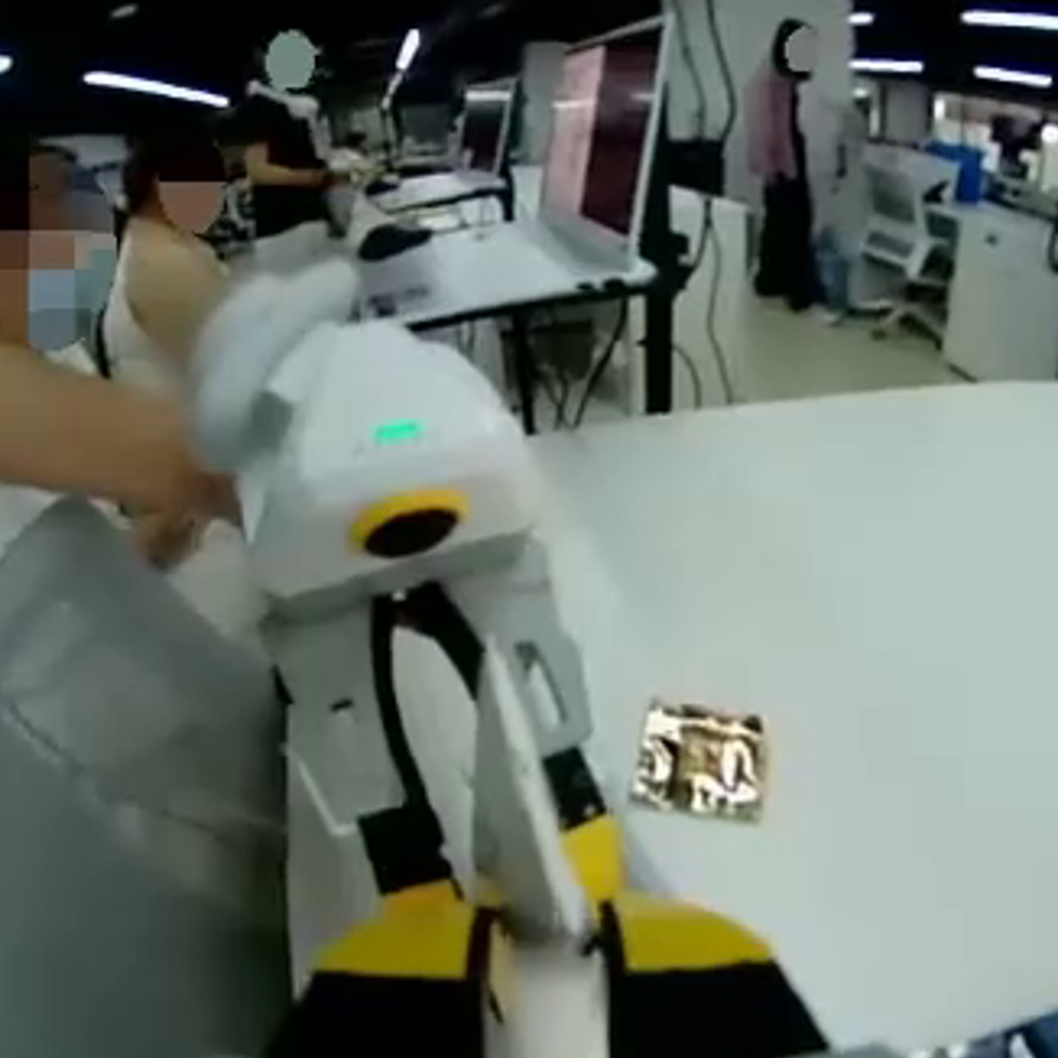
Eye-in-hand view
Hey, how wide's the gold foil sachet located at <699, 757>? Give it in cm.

That'd be about 6 centimeters.

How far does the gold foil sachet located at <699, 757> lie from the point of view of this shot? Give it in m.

About 0.32 meters.

